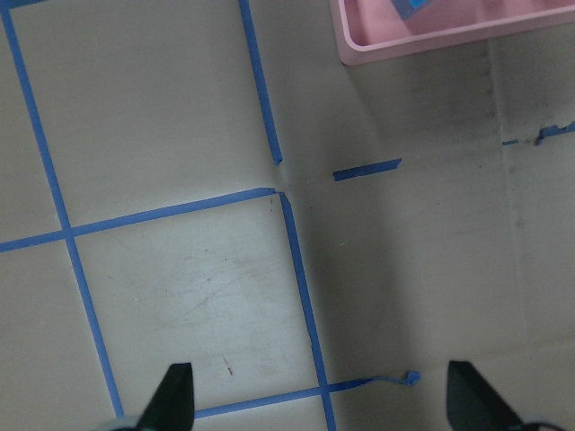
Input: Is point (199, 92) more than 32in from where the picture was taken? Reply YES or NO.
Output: NO.
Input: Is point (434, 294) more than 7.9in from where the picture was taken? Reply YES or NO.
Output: YES.
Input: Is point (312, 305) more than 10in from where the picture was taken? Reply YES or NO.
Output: YES.
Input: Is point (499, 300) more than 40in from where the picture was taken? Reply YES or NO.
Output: NO.
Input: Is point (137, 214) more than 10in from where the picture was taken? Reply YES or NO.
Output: YES.
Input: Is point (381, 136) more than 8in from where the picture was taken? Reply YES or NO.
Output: YES.
